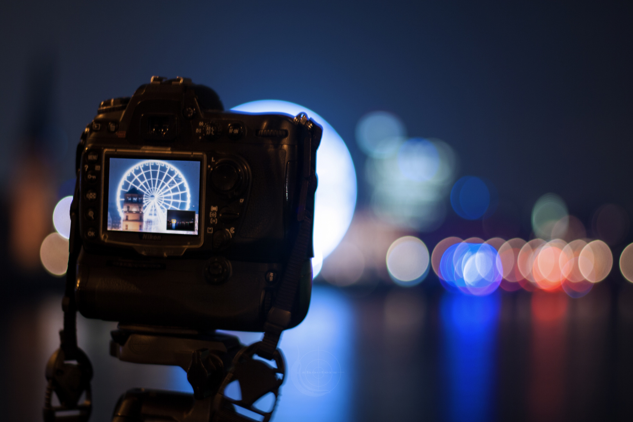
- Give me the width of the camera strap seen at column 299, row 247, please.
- 1.1 centimetres
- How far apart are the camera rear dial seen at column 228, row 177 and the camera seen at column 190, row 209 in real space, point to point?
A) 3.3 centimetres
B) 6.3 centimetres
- A)
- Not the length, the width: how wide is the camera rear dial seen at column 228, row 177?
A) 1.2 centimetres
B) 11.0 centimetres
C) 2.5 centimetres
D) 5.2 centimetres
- C)
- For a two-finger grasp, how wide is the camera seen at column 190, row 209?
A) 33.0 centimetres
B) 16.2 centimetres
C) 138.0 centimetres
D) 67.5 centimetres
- B)
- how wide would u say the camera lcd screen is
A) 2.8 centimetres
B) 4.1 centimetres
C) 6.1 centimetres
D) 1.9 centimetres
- C)
